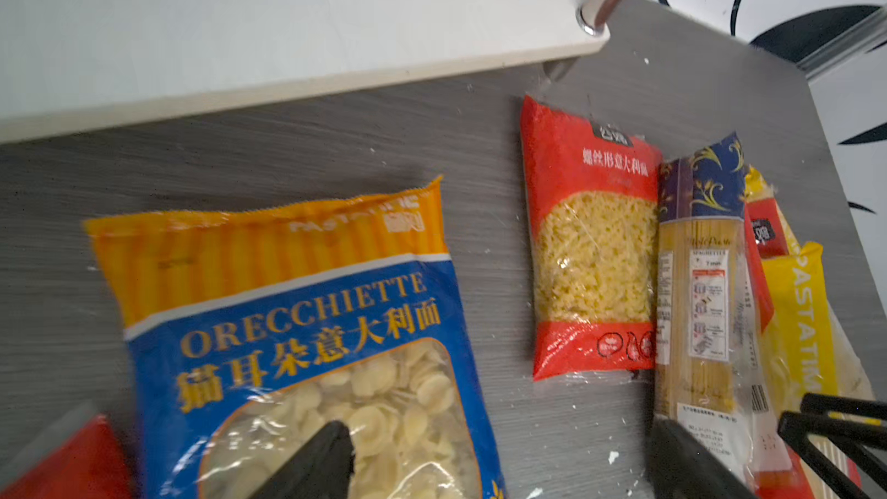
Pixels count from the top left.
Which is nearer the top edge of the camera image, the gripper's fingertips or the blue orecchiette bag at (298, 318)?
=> The blue orecchiette bag at (298, 318) is nearer the top of the camera image than the gripper's fingertips.
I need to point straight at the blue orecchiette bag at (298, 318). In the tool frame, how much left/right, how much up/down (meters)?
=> Go 0.099 meters to the left and 0.032 meters down.
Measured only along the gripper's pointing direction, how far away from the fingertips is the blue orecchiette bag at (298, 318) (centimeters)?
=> Something like 8.7 centimeters.
